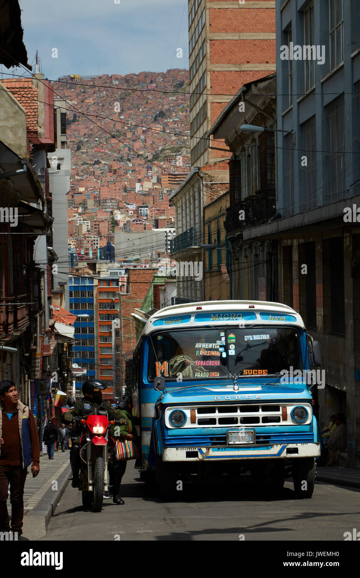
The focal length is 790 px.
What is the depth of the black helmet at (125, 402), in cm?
1008.6
